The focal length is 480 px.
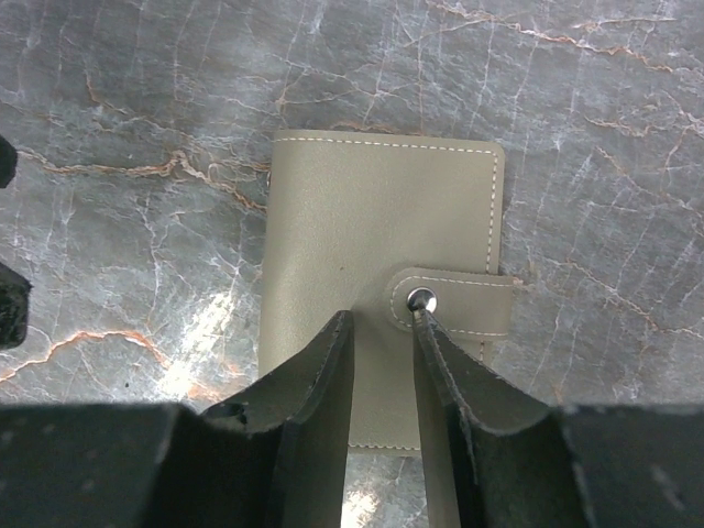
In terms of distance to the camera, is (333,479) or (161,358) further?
(161,358)

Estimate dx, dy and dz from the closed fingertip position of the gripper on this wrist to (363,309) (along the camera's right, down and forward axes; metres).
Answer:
(-0.006, -0.002, 0.016)

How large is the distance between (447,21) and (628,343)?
13.3 cm

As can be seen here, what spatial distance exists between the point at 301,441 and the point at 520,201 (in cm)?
13.0

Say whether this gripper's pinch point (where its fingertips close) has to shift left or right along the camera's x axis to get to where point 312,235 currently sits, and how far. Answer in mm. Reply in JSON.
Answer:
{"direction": "left", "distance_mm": 24}

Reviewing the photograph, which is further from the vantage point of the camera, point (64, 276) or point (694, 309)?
point (64, 276)

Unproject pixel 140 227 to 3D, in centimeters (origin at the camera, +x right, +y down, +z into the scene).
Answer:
(-7.6, -1.3, 17.8)

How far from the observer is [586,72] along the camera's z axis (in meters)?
0.163

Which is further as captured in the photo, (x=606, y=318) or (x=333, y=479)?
(x=606, y=318)

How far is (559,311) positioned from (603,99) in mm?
78

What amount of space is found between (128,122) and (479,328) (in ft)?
0.480

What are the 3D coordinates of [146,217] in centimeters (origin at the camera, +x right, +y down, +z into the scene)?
(-7.4, -1.7, 17.8)

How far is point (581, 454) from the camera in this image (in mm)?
31

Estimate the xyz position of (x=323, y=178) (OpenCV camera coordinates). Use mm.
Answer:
(-9, -29, 165)

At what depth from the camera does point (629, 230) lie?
0.162m

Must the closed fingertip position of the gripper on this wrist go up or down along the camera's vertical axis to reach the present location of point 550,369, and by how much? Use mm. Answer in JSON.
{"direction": "down", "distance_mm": 20}

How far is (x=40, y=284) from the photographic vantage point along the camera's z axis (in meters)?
0.182

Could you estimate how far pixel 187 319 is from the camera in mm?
177

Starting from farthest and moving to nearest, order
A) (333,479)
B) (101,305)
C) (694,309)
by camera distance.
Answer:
(101,305)
(694,309)
(333,479)

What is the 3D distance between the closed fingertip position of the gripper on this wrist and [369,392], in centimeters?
3.3

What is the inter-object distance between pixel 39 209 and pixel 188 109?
6.6 centimetres

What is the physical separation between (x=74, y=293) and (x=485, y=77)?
169 mm

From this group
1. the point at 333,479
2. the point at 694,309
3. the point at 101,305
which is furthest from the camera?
the point at 101,305

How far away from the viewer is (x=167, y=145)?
0.177 metres

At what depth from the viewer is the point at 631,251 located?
162mm

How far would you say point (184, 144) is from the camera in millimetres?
177

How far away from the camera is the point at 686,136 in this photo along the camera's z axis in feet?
0.524
